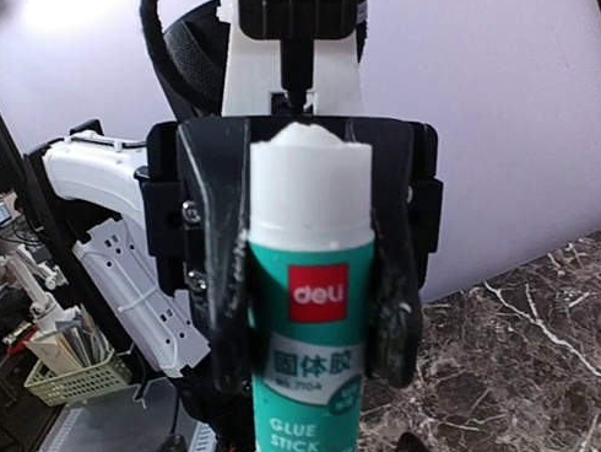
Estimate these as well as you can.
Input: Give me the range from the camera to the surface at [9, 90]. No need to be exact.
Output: Around 56 cm
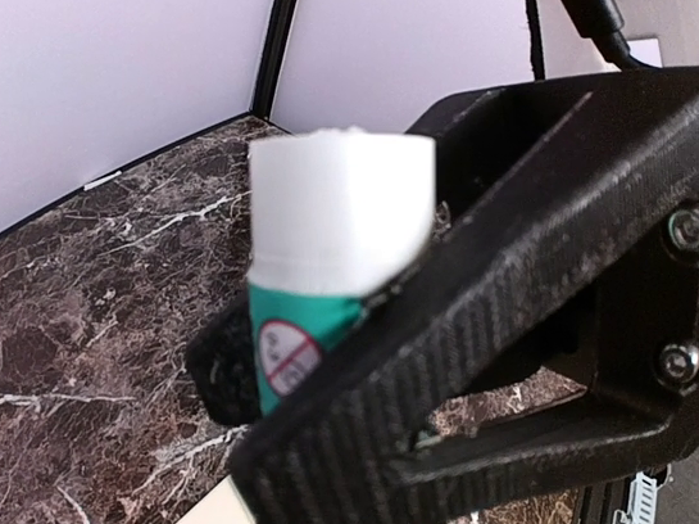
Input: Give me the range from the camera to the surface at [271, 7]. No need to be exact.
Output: Around 69 cm
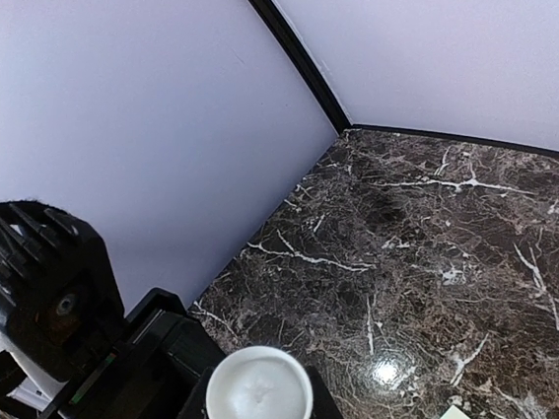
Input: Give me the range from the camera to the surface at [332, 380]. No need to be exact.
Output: Around 39 cm
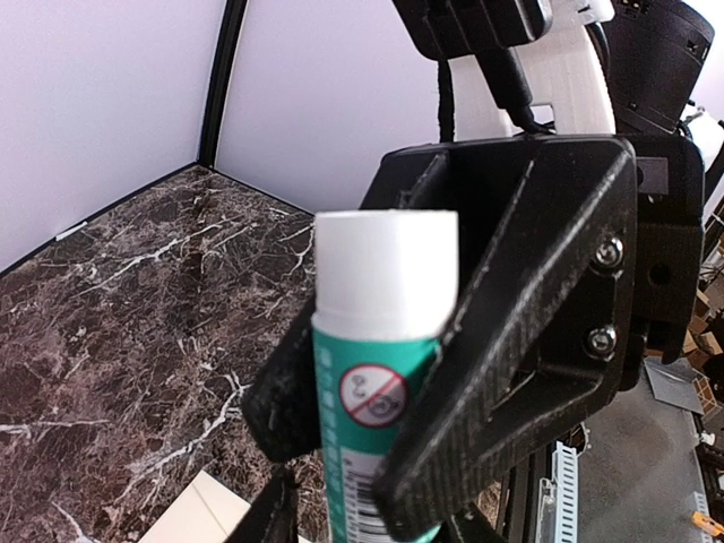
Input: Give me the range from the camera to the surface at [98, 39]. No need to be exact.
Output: Around 40 cm
